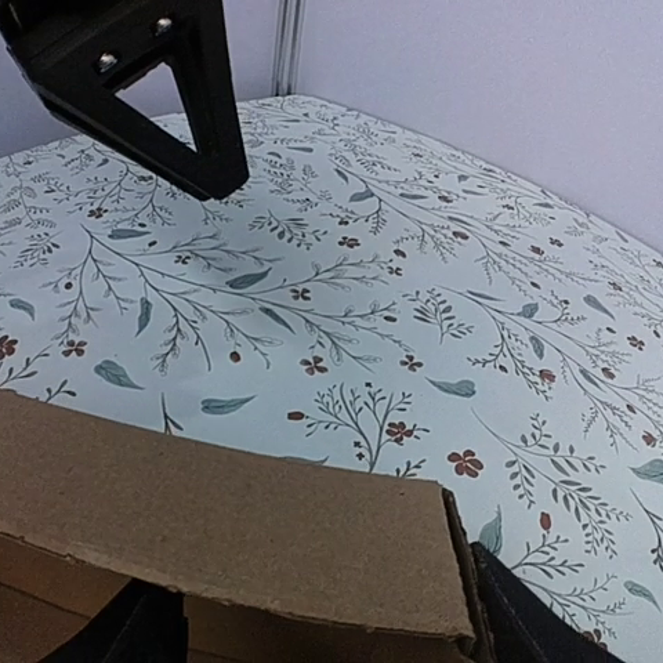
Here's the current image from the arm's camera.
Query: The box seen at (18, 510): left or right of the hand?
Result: Left for the box seen at (18, 510).
